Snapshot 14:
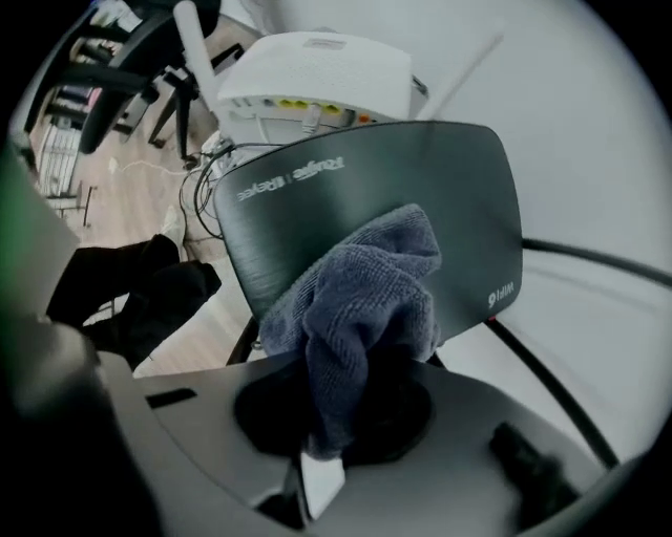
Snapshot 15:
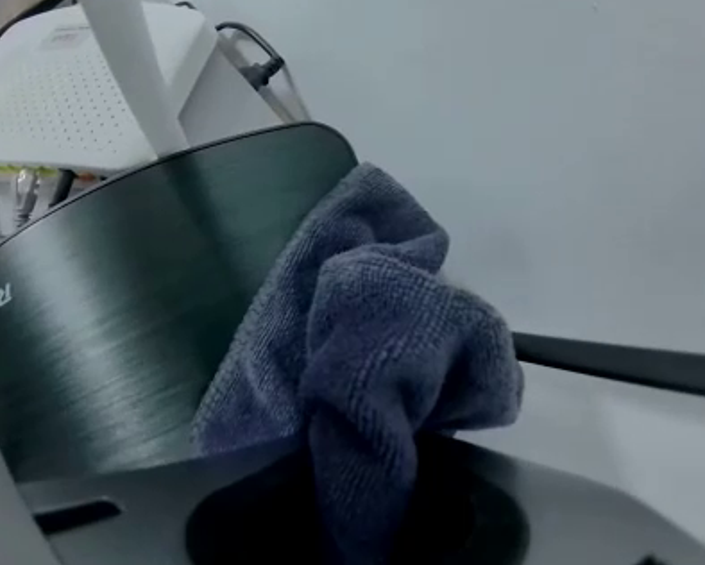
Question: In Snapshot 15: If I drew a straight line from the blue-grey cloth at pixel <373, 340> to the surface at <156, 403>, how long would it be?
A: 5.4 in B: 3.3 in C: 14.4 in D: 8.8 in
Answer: B: 3.3 in

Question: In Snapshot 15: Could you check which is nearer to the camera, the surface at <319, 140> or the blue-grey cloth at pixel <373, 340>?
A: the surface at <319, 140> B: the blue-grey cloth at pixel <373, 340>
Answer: B: the blue-grey cloth at pixel <373, 340>

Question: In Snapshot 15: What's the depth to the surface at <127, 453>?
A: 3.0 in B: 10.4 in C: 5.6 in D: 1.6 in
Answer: A: 3.0 in

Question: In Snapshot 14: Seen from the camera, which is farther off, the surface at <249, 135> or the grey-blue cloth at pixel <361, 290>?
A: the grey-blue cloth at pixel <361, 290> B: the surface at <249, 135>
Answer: B: the surface at <249, 135>

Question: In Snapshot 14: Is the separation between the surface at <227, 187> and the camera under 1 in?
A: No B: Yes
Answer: A: No

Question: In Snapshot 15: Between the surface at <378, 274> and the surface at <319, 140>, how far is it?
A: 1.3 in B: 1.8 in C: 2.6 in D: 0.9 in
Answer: C: 2.6 in

